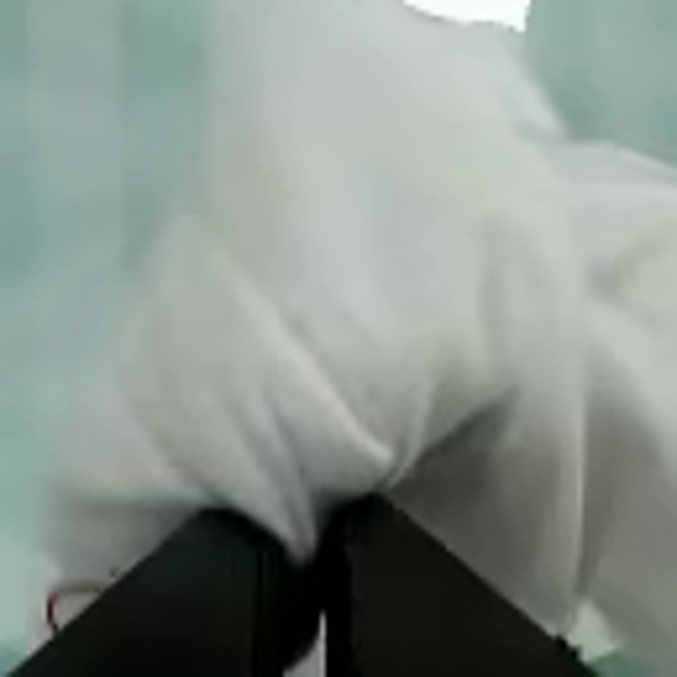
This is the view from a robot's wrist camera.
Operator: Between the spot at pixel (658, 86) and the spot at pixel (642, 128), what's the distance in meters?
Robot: 0.027 m
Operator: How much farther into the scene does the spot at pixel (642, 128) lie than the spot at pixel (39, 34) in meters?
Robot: 0.170 m
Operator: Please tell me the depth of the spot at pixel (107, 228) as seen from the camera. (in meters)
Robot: 0.468 m
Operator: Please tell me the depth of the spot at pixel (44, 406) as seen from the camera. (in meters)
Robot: 0.449 m
